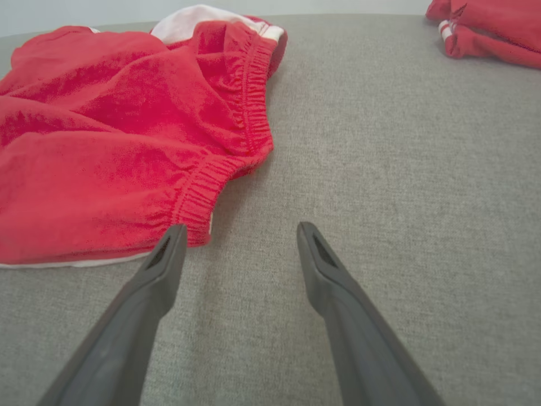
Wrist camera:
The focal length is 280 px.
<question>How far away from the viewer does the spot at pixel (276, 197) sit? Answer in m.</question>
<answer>Estimated at 0.162m.</answer>
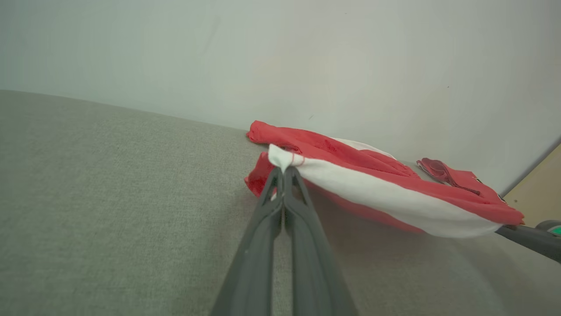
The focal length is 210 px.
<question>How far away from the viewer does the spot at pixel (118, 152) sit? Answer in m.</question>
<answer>Estimated at 0.225m.</answer>
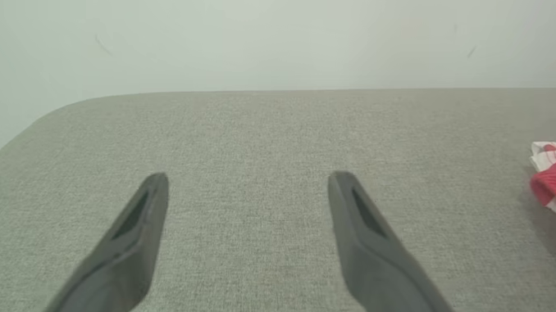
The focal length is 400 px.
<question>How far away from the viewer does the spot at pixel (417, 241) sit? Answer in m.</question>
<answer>Estimated at 0.261m.</answer>
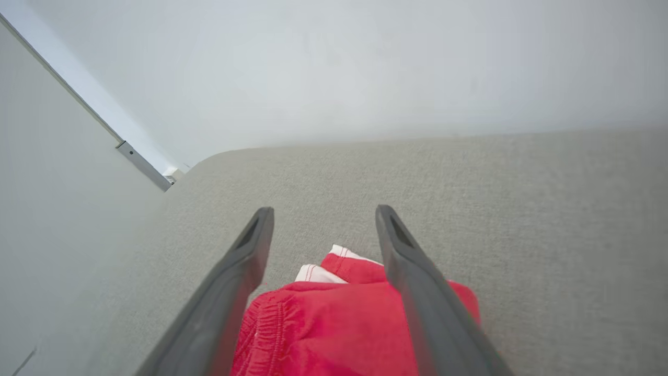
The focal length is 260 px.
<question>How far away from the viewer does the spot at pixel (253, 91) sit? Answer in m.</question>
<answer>Estimated at 0.611m.</answer>
